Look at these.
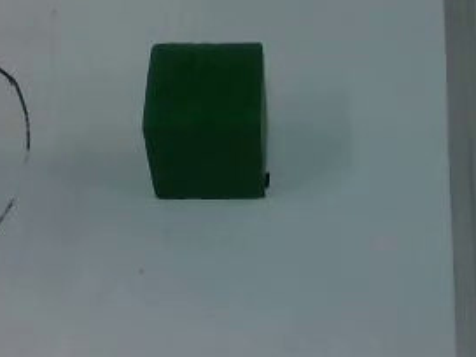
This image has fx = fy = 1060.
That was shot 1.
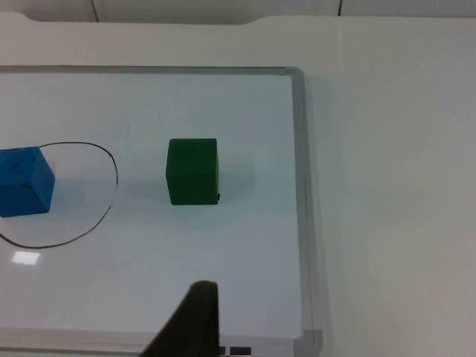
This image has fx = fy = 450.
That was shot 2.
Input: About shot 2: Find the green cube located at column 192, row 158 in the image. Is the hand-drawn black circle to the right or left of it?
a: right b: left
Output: b
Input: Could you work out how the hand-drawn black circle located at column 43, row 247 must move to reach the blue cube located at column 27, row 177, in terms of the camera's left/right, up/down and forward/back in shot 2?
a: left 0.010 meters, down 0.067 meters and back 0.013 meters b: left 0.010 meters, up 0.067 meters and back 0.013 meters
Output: b
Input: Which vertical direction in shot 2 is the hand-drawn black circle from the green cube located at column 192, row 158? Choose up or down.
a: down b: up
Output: a
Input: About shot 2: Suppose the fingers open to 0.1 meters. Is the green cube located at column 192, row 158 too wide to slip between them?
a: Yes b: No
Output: b
